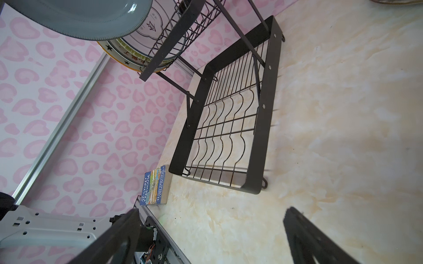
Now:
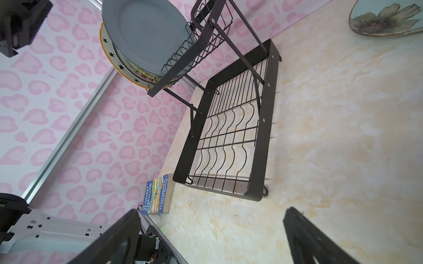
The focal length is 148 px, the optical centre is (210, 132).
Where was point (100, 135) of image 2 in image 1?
[95, 126]
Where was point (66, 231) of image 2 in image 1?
[58, 225]
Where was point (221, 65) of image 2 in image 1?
[220, 49]
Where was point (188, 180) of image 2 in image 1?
[185, 171]
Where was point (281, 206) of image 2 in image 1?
[281, 200]
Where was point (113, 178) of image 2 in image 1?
[110, 169]
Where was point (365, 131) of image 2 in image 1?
[380, 117]
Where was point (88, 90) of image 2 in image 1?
[79, 79]
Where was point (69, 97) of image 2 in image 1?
[60, 86]
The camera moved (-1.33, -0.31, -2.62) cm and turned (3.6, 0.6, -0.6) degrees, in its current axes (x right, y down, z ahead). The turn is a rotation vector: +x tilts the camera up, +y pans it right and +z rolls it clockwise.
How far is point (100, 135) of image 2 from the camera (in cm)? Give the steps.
In image 1: (95, 126)
Lens distortion: small
Corrected for the turn = (95, 126) rotated by (-3.6, -0.6, 0.6) degrees = (93, 134)
Disparity in x = 93 - 100 = -7 px, too small to triangulate
Estimated depth ≈ 68.4 cm
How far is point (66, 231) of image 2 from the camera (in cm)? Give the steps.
In image 1: (58, 225)
Lens distortion: small, but non-square pixels can throw off triangulation
Estimated depth ≈ 33.6 cm
